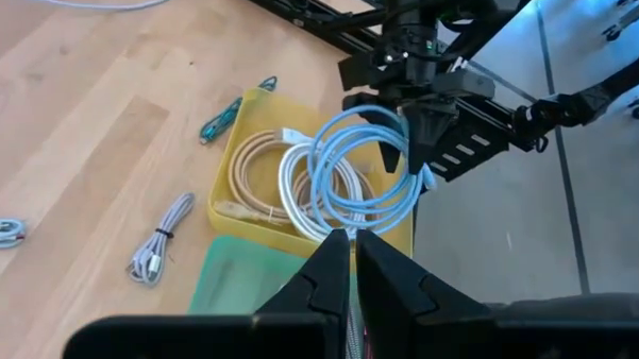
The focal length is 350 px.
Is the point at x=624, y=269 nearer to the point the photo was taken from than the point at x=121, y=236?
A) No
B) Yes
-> A)
